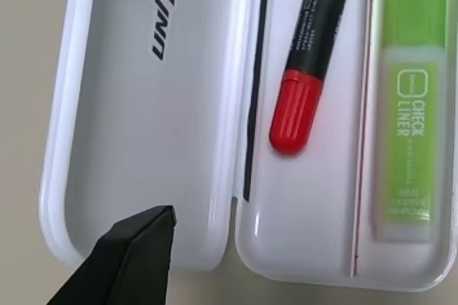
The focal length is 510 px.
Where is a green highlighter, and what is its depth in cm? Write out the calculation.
Location: (413, 56)
Edges: (377, 103), (441, 108)
Apparent size = √((441 − 377)² + (108 − 103)²) = 64 px
True size ≈ 2.5 cm
Depth = focal length × true size / apparent size = 510 × 2.5 / 64 = 19.9 cm
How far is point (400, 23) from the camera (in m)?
0.208
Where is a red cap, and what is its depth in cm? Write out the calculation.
Location: (300, 89)
Edges: (283, 152), (305, 74)
Apparent size = √((305 − 283)² + (152 − 74)²) = 81 px
True size ≈ 3.3 cm
Depth = focal length × true size / apparent size = 510 × 3.3 / 81 = 20.8 cm
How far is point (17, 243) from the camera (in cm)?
23.7
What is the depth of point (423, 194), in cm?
19.3
